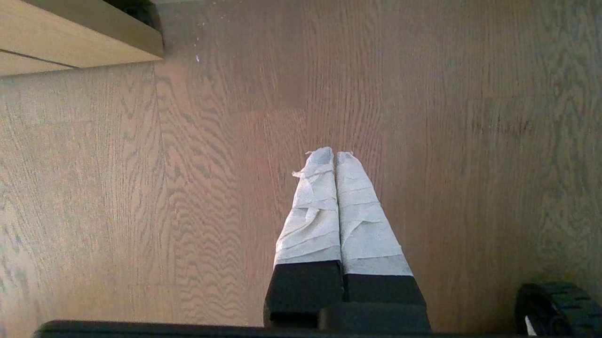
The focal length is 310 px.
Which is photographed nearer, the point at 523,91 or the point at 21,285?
the point at 523,91

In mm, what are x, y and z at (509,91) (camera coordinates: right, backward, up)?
(343, -496, 138)

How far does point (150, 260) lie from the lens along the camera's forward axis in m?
0.610

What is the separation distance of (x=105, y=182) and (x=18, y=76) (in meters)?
0.249

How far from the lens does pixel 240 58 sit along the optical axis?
52.3 cm

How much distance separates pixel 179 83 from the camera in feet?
1.766

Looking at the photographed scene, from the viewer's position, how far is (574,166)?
50.8cm

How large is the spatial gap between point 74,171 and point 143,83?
228 mm

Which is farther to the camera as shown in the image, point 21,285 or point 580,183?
point 21,285

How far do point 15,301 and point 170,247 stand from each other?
0.387 metres

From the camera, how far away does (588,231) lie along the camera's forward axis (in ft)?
1.718

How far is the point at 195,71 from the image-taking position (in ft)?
1.747

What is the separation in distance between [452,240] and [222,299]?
0.454m

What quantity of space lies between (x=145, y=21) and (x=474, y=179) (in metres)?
0.634

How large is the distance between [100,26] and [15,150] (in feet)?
1.353

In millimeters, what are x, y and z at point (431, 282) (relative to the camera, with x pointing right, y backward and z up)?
(237, -557, -197)

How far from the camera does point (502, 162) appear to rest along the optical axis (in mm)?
515

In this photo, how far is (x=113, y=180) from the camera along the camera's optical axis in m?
0.584

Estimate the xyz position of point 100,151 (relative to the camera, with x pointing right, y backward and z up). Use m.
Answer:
(-0.383, -0.574, 0.045)

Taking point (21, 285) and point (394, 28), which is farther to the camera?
point (21, 285)

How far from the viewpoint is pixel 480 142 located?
51.2 centimetres
